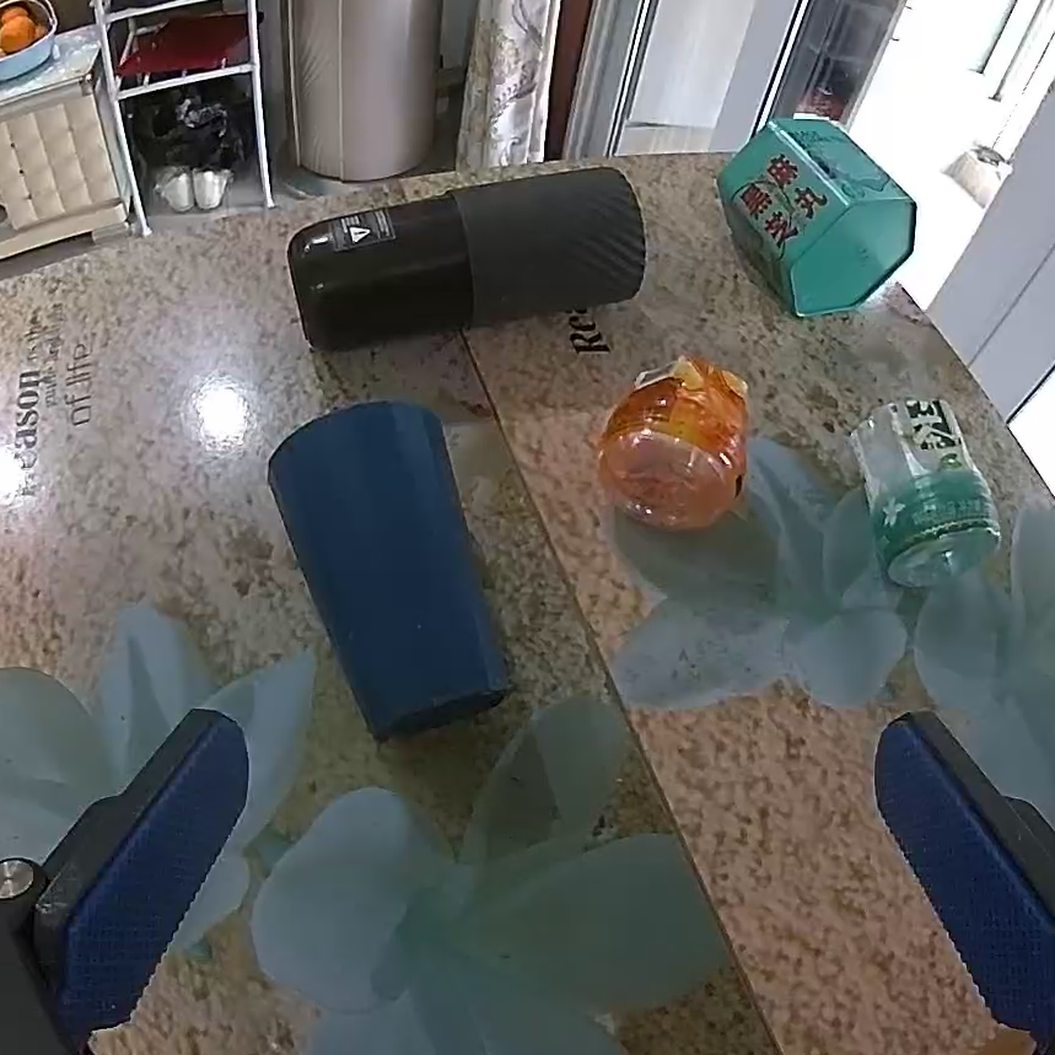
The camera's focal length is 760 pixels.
the orange jar est. width:
6.5 cm
the orange jar at (674, 461) → the black cylinder at (466, 258) length:
14.3 cm
distance from the teal hexagonal tin at (816, 218) to the granite table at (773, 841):
33.0 cm
deeper of the dark blue cup and the teal hexagonal tin:
the teal hexagonal tin
